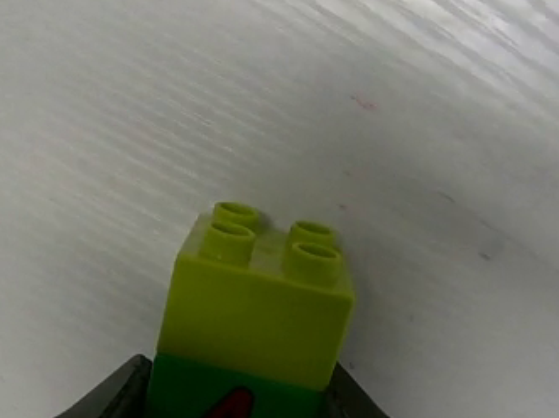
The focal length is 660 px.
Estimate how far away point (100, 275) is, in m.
0.154
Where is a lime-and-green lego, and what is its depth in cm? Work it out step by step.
Location: (259, 295)
Edges: (164, 315), (336, 358)
Apparent size = √((336 - 164)² + (358 - 315)²) = 177 px
Real size ≈ 3.2 cm
Depth = focal length · real size / apparent size = 660 · 3.2 / 177 = 11.9 cm
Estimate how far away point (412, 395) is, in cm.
15.3
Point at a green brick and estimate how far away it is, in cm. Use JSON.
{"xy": [230, 415], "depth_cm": 12.3}
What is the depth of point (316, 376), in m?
0.120
